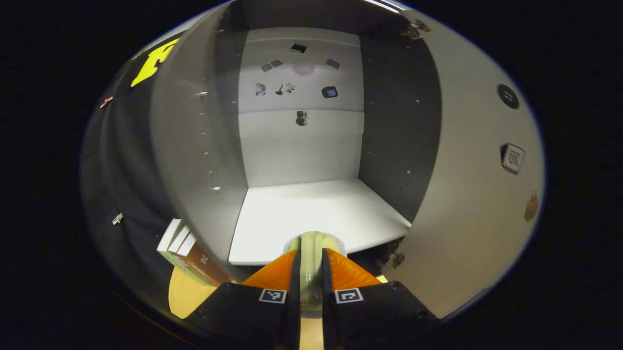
Tell me which of pixel <378, 234> and pixel <244, 187> is more distant from the lens.
=> Pixel <244, 187>.
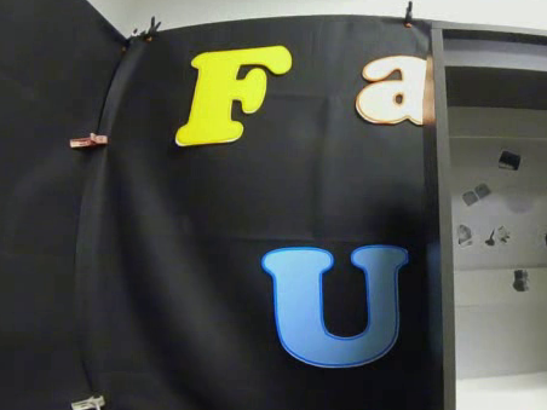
Tell me which of pixel <383, 260> and the grey cabinet at <445, 293> is more distant from the lens.
=> Pixel <383, 260>.
